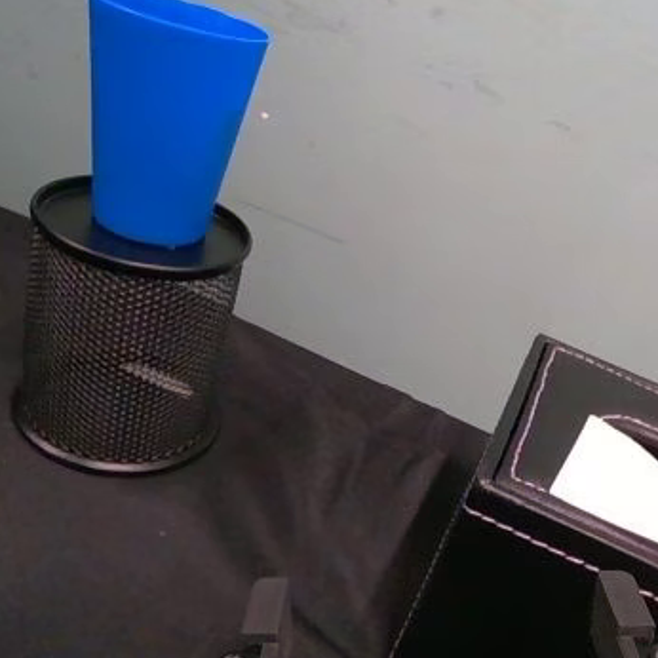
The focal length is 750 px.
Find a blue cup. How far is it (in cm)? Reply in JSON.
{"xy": [174, 59], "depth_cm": 24.4}
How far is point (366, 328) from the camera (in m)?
0.775
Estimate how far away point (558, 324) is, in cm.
71.1
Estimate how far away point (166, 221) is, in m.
0.280
